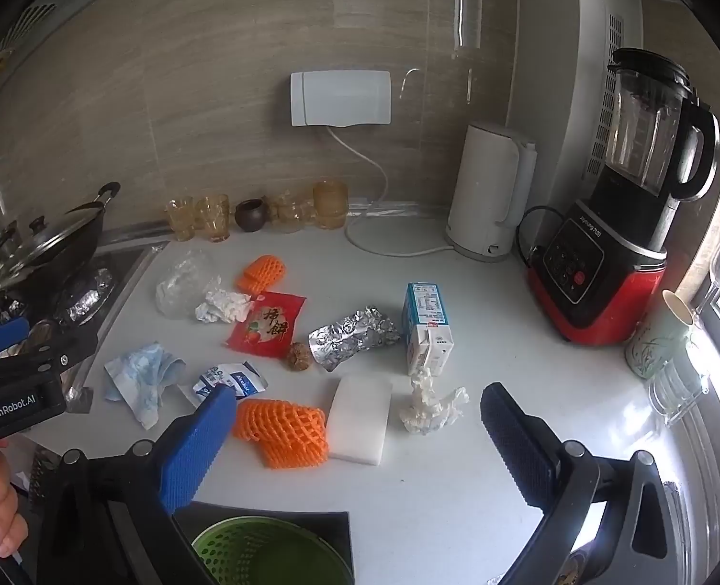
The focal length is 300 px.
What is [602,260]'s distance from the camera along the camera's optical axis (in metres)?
0.313

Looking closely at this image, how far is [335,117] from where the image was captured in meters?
0.474

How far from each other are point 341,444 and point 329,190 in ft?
1.543

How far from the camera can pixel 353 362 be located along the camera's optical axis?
36.6 cm

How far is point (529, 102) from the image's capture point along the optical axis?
1.431 feet

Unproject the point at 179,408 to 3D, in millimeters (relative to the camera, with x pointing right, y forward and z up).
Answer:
(-225, 297, -143)

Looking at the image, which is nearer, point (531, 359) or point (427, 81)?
point (531, 359)

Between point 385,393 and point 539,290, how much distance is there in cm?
33.4

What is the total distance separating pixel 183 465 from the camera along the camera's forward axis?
0.063 m

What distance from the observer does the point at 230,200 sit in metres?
0.616

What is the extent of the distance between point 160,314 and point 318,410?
1.155 feet

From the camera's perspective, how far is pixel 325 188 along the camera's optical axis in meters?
0.573

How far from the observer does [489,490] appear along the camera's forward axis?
236 mm

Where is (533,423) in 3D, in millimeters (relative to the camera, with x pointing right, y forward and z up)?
(55, 74, -41)

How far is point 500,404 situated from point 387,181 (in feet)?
1.990

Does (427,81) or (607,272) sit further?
(427,81)

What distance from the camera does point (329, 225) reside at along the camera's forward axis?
24.13 inches

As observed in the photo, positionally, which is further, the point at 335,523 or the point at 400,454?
the point at 400,454

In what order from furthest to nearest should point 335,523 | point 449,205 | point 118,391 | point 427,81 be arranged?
1. point 449,205
2. point 427,81
3. point 118,391
4. point 335,523

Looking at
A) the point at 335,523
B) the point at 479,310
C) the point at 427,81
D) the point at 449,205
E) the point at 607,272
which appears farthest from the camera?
the point at 449,205

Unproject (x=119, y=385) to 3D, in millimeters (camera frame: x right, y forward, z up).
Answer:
(-303, 265, -114)

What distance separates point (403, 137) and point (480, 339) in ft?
1.425

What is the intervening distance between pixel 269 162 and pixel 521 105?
1.831ft
